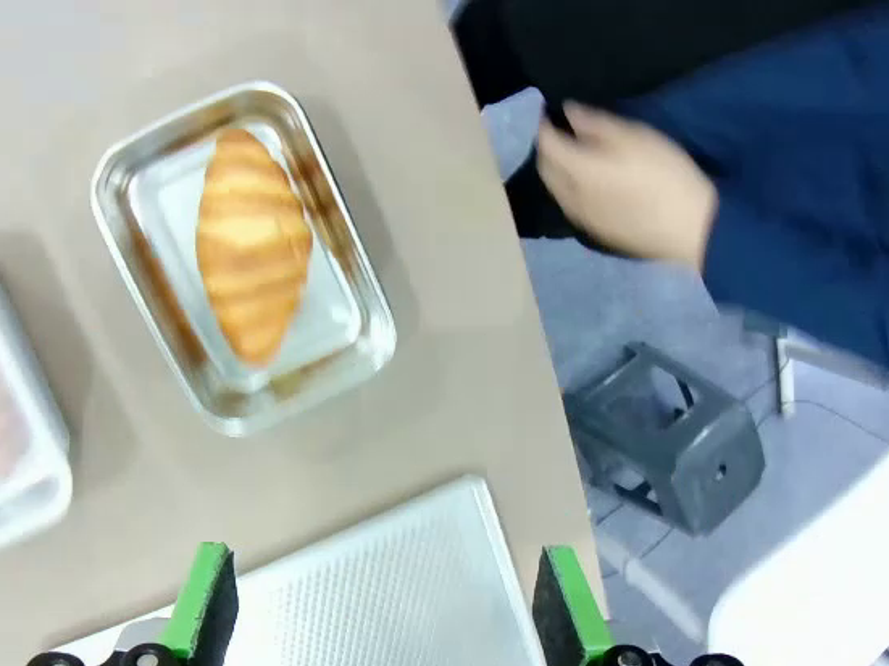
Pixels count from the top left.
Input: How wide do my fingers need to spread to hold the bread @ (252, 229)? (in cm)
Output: 6.7
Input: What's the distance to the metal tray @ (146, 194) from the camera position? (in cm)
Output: 33.3
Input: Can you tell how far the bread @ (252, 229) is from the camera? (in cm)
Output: 31.4
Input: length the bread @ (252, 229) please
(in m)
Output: 0.125
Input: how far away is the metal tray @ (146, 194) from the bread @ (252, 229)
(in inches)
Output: 3.4
